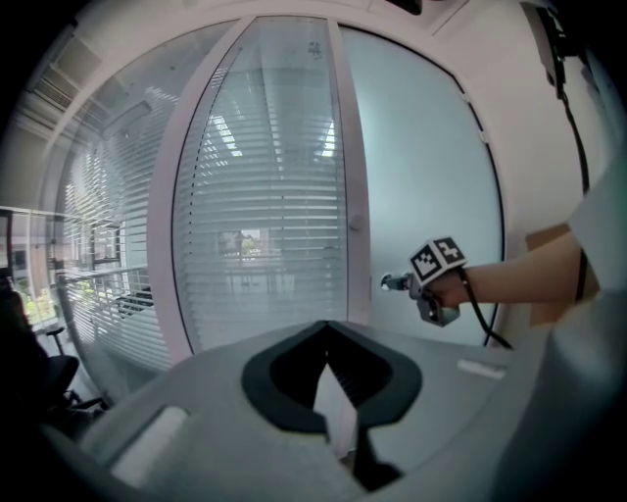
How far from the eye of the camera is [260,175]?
0.870 feet

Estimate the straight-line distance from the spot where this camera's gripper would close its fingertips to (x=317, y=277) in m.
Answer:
0.183

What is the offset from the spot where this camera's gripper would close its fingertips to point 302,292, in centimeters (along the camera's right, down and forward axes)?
(-4.2, 3.7, 17.9)

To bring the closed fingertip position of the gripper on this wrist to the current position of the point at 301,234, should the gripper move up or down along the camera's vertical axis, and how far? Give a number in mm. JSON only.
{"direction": "up", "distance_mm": 79}

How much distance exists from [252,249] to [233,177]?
0.496 ft

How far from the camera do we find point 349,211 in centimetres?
28.5

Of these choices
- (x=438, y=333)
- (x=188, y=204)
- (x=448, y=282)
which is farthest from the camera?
(x=438, y=333)

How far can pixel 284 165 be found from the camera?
272 millimetres

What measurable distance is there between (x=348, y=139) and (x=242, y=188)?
24.8cm

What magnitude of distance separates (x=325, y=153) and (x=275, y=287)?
299mm

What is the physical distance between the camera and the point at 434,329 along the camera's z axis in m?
0.386

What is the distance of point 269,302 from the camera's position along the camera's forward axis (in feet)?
0.917

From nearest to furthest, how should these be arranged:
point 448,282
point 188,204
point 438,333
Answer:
point 448,282 < point 188,204 < point 438,333

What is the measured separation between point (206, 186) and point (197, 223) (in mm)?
77

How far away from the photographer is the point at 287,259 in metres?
0.282

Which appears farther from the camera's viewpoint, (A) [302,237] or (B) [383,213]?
(B) [383,213]

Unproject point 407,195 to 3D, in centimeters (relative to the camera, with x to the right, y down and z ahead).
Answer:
(30.5, -18.2, 45.0)

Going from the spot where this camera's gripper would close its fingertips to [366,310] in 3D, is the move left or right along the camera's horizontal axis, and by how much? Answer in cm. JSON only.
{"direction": "right", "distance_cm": 9.4}

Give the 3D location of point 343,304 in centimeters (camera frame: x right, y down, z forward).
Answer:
(5.2, 12.1, 30.1)

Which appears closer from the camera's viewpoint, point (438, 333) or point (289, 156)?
point (289, 156)

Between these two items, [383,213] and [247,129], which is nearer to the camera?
[247,129]

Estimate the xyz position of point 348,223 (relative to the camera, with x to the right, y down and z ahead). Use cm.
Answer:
(5.8, -5.0, 28.6)

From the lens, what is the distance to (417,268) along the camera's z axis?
243mm

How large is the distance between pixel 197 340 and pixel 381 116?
3.147 ft

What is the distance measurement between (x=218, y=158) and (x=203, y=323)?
0.358 metres

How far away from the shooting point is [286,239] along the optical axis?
280mm

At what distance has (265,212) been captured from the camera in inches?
10.68
